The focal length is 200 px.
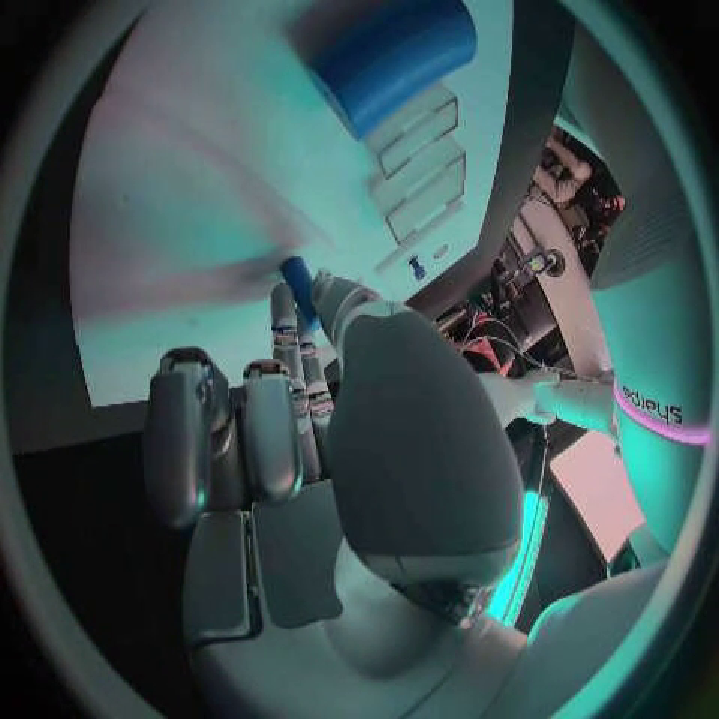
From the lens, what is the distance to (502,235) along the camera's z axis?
0.328 m

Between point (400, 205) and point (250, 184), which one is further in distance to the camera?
point (400, 205)

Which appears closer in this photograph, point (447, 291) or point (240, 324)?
point (240, 324)

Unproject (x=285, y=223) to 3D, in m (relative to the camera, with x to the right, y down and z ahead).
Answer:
(-0.041, -0.063, 0.106)

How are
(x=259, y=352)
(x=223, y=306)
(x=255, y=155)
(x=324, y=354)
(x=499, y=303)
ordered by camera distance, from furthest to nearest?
(x=499, y=303), (x=324, y=354), (x=259, y=352), (x=223, y=306), (x=255, y=155)

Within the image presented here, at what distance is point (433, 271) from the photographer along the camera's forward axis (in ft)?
0.961

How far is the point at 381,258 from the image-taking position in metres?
0.195

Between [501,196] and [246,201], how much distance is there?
0.978 ft

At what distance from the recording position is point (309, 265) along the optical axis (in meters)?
0.150

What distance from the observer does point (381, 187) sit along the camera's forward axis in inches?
4.49

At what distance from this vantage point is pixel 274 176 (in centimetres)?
7.9

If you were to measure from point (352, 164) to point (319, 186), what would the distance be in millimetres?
22

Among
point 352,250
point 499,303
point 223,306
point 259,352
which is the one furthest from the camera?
point 499,303

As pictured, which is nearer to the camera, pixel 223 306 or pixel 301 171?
pixel 301 171

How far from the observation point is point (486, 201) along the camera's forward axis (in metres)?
0.191

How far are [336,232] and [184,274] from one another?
0.103 metres

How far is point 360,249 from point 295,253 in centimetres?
6.1

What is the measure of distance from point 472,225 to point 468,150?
0.436 ft

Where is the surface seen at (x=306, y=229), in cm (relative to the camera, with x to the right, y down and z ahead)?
(-3.2, -6.6, 11.9)

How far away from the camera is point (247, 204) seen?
8.3 centimetres

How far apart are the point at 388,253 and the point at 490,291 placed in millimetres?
612

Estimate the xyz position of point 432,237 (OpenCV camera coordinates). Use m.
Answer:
(0.084, -0.105, 0.198)

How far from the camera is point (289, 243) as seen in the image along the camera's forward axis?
0.121m
